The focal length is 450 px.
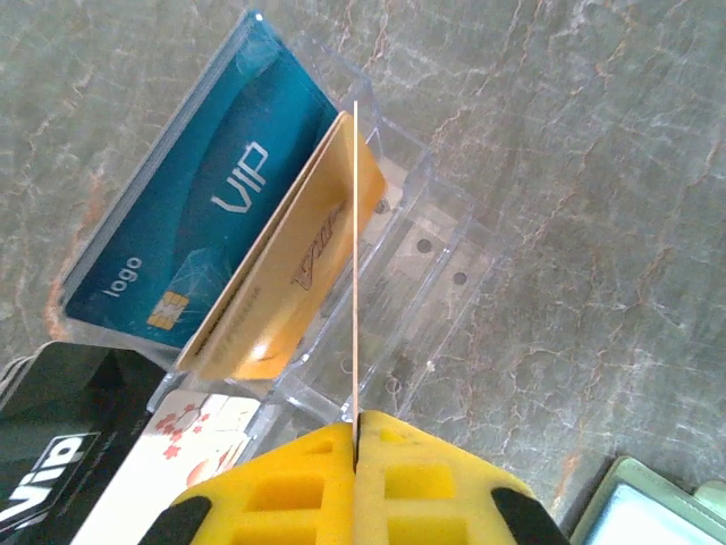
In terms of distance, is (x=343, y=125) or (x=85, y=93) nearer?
(x=343, y=125)

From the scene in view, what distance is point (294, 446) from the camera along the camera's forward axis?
0.077m

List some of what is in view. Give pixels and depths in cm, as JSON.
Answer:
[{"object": "white flowered card", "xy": [170, 443], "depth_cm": 13.1}, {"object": "black card", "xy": [57, 454], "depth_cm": 11.8}, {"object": "blue VIP card", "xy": [193, 216], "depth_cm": 11.9}]

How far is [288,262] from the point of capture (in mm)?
134

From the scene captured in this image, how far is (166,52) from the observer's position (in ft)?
0.744

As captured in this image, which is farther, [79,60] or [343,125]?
[79,60]

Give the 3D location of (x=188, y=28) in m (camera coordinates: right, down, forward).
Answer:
(-0.087, -0.126, 0.228)

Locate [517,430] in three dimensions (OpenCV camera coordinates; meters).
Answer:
(0.078, 0.076, 0.215)

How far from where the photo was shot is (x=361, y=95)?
0.740ft

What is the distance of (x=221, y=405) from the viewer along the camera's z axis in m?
0.143

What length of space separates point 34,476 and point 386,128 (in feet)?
0.635

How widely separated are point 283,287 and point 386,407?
0.344 feet

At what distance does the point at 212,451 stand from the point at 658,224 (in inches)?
8.99

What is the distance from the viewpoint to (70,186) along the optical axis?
0.729ft

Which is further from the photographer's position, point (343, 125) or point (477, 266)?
point (477, 266)

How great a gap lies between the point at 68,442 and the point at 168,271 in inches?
2.10

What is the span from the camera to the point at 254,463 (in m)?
0.072

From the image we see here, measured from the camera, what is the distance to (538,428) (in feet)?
0.705
